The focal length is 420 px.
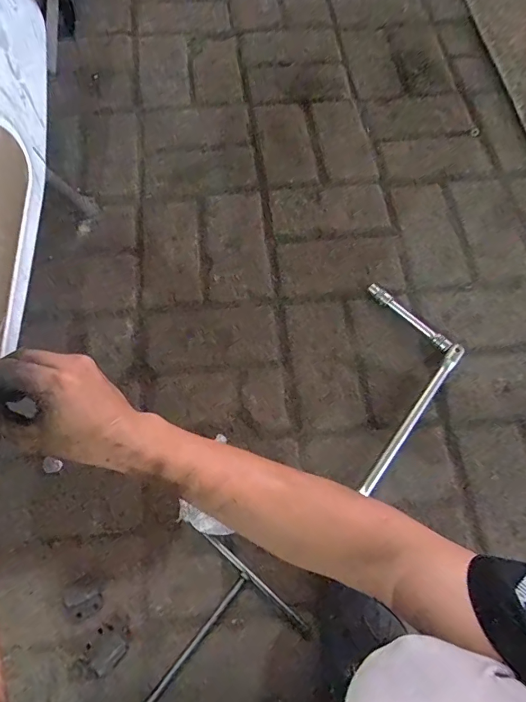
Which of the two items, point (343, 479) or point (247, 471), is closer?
point (247, 471)

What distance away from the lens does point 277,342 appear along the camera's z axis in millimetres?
638

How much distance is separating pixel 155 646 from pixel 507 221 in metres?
0.881

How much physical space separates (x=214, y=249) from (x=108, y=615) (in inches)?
21.07

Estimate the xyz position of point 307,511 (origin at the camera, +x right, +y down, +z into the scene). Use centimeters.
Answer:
(3.4, 12.2, 31.6)

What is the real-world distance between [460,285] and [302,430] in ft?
1.119

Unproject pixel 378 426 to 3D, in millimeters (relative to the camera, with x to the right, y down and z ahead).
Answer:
(164, 108, 590)

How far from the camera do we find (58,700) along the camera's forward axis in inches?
18.52

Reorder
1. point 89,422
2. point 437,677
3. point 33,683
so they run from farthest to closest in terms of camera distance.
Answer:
point 33,683 → point 89,422 → point 437,677

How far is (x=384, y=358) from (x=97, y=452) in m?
0.446

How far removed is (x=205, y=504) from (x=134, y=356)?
0.364m

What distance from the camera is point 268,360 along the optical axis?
628 mm

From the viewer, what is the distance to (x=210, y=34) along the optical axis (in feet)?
2.958

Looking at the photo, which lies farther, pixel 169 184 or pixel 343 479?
pixel 169 184

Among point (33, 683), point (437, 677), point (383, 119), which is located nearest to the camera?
point (437, 677)

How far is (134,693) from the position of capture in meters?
0.480

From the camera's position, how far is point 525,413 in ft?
1.940

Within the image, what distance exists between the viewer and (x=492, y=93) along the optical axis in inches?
34.58

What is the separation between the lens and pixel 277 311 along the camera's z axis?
2.147ft

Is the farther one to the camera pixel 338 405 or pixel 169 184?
pixel 169 184

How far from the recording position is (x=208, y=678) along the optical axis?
48.9 centimetres

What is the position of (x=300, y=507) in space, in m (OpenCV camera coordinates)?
(0.028, 0.119, 0.317)

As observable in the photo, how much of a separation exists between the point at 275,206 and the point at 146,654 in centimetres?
66.8
